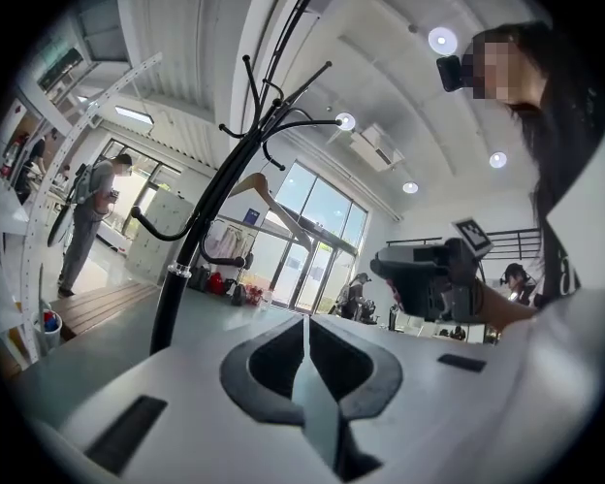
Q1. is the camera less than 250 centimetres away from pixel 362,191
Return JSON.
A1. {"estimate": false}

